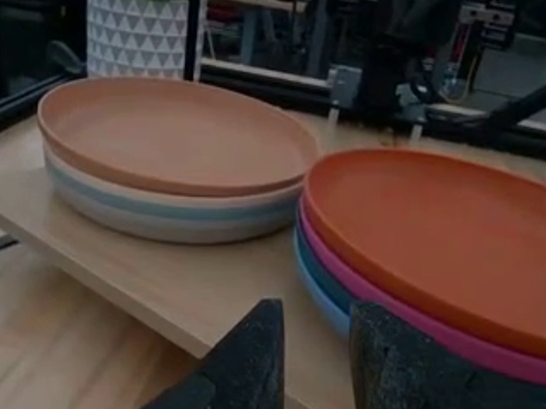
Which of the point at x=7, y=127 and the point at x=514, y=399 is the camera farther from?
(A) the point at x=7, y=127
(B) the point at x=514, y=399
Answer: A
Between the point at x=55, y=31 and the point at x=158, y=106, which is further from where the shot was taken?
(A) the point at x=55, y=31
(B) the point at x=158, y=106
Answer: A
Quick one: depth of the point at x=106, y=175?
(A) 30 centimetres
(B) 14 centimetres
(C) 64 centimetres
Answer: A
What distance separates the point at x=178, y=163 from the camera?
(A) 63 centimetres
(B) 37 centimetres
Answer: B
